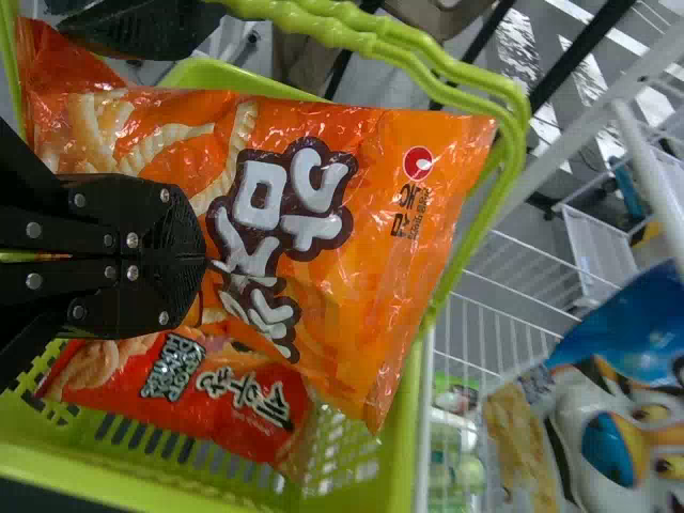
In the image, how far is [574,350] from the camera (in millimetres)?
405

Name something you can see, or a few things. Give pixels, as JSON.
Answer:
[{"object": "red bag", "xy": [214, 397]}, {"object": "green basket", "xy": [118, 476]}, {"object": "orange bag", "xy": [363, 203]}]

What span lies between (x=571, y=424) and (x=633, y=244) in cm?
202.1

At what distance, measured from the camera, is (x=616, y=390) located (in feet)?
1.144

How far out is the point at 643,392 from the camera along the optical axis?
0.334 m

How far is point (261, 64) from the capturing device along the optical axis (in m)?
1.794

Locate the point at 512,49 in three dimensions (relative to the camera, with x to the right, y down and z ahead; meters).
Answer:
(1.218, -1.507, 3.073)

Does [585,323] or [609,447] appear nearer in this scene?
[609,447]

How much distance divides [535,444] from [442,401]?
1.028 feet

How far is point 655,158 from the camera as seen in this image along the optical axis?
0.269 metres

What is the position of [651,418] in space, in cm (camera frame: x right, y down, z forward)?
(23.4, 12.7, 32.1)

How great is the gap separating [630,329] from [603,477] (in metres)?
0.125

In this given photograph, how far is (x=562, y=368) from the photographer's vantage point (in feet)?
1.295

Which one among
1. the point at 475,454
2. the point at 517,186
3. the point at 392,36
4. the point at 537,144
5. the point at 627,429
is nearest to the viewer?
the point at 392,36

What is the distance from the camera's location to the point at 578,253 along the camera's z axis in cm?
182.0

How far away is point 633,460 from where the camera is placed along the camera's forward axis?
317 mm

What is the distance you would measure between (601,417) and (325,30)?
358mm

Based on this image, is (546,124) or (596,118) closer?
(596,118)
